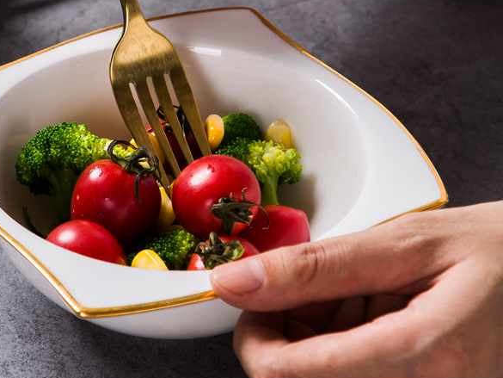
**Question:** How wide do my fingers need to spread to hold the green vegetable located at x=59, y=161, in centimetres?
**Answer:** 2.9 centimetres

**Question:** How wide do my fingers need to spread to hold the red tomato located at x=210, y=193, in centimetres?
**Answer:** 2.8 centimetres

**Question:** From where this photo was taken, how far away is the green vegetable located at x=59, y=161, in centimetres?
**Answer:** 33.5 centimetres

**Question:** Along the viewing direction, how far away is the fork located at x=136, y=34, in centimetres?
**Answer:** 35.2 centimetres

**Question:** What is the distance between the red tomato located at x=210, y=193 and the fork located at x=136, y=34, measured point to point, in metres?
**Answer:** 0.073 metres

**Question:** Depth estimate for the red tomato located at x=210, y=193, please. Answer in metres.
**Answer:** 0.310 metres

